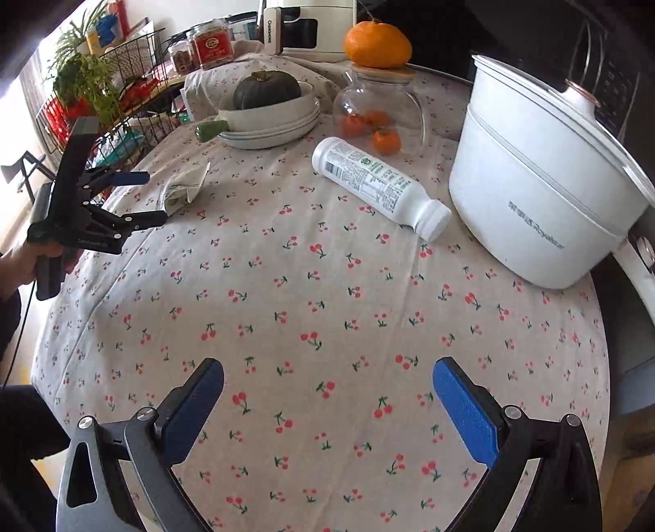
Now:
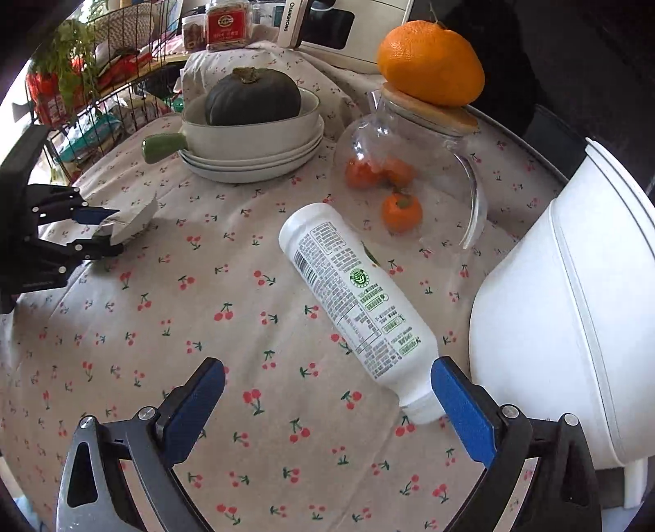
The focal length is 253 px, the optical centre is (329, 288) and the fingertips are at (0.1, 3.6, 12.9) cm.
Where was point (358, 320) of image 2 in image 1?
[372, 181]
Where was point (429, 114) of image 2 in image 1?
[383, 74]
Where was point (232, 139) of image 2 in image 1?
[262, 115]
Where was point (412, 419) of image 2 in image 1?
[426, 237]
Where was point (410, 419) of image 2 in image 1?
[425, 240]
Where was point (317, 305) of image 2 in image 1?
[345, 194]
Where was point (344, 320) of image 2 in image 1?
[363, 185]
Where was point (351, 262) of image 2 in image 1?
[359, 156]
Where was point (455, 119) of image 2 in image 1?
[399, 73]
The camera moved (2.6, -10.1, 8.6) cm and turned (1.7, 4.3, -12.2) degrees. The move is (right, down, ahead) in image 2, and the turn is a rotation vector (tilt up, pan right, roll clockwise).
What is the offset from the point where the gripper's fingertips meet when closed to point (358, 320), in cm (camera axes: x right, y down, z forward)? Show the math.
In image 1: (372, 181)
Lens distortion: too large to triangulate
Depth by eye ≈ 13.8 cm
Right of the camera = (x - centre x) * depth / focal length = (358 - 329) * 13.8 / 253 = 1.6 cm
Down from the camera = (y - centre y) * depth / focal length = (320 - 288) * 13.8 / 253 = 1.7 cm
From the fingertips = (right, down, depth) - fingertips = (1.6, 1.7, 13.8) - (0.1, 3.6, 12.9) = (1.5, -1.9, 0.9) cm
If I closed now, would that point be between the fingertips? maybe
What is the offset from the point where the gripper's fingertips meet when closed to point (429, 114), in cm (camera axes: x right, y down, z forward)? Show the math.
In image 1: (383, 74)
Lens distortion: too large to triangulate
Depth by eye ≈ 13.6 cm
Right of the camera ≈ 7.0 cm
Down from the camera ≈ -12.1 cm
From the fingertips = (right, down, depth) - fingertips = (7.0, -12.1, 13.6) - (0.1, 3.6, 12.9) = (6.9, -15.7, 0.7) cm
If I closed now, would that point be between the fingertips? no
